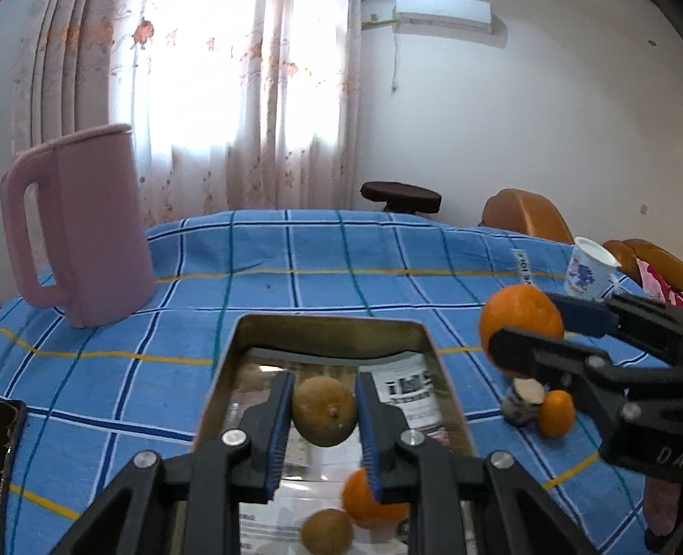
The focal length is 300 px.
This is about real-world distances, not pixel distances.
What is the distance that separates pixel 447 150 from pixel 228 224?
92.64 inches

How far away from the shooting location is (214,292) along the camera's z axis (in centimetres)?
32.6

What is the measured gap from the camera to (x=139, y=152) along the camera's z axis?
0.740 m

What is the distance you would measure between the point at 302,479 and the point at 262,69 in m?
1.479

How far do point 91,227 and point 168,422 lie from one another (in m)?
0.208

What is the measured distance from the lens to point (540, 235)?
45.23 inches

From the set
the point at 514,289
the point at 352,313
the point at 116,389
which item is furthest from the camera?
the point at 352,313

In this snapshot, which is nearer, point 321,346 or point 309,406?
point 309,406

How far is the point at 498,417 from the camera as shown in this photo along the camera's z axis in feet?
0.647

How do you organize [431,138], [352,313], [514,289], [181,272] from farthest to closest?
[431,138] → [181,272] → [352,313] → [514,289]

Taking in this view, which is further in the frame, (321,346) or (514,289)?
(321,346)

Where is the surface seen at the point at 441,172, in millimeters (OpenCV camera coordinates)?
(851, -903, 2325)

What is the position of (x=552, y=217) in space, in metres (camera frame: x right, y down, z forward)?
(1.058, -0.329, 1.200)

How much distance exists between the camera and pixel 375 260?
40.5 centimetres

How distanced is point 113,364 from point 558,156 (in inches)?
113.24

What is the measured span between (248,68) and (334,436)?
4.737ft

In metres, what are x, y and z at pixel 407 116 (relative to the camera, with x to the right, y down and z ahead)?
(0.571, -1.374, 2.231)

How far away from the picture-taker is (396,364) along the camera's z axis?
23.8cm

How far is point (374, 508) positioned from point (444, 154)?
258.7 cm

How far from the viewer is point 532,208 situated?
1.249 m

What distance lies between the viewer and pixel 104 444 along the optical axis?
13.2 cm

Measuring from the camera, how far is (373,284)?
37.1 cm
